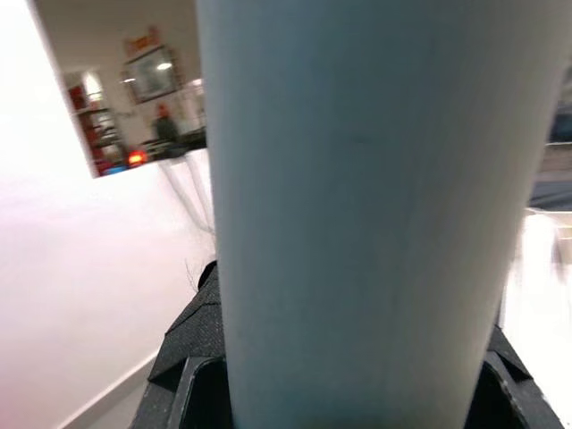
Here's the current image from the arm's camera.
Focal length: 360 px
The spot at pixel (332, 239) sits 4.5cm from the camera.
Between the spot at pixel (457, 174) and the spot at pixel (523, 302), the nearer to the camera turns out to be the spot at pixel (457, 174).
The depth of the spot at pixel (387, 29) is 3.6cm.
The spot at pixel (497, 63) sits 3.8cm from the camera.
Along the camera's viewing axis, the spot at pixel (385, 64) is 3.7cm out.
